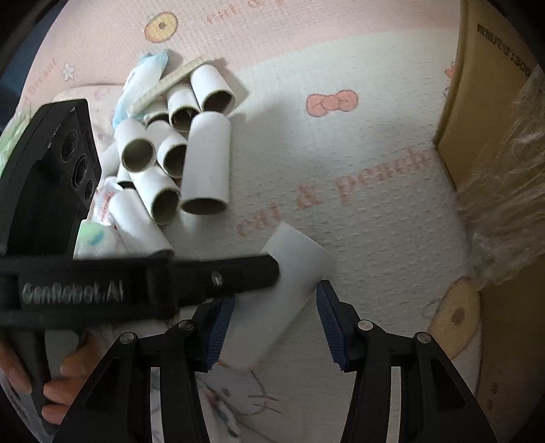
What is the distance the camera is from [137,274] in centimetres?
6.0

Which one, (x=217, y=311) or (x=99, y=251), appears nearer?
(x=217, y=311)

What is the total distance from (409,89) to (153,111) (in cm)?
31.1

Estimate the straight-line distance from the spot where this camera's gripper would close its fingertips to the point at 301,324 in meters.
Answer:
0.04

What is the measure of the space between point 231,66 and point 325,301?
0.33 meters

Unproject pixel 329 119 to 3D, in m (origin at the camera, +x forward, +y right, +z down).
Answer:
(0.164, 0.051, -0.098)

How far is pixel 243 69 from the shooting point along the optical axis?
0.769 feet

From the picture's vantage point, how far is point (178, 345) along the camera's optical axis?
0.206ft

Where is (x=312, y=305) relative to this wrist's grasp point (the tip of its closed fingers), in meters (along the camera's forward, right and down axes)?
(0.007, 0.026, 0.016)

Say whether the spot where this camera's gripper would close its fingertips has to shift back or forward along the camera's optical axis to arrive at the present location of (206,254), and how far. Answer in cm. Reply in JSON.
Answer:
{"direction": "forward", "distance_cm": 5.2}

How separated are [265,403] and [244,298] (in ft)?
0.32

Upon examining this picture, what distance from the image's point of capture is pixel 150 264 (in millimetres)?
66

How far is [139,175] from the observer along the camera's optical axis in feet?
0.65

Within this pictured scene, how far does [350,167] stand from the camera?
0.15 metres

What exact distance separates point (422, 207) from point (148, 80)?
383 millimetres

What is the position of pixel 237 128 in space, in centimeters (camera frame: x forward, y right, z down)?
(20.5, -3.7, -10.7)

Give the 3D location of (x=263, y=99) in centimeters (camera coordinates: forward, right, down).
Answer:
(20.3, -0.9, -14.5)

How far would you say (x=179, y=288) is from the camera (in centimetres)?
7.5

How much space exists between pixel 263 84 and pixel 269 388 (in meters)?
0.31

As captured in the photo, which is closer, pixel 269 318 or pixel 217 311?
pixel 217 311

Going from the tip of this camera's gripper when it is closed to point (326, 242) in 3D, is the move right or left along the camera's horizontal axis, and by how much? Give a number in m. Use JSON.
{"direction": "right", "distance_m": 0.036}

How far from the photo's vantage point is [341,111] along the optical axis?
0.16m

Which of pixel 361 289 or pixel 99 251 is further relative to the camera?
pixel 99 251

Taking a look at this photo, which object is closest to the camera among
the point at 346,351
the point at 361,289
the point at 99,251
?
the point at 346,351

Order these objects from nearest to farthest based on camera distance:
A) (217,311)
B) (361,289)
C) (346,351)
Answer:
(346,351) → (217,311) → (361,289)

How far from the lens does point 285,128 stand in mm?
180

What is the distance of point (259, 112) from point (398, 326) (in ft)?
0.75
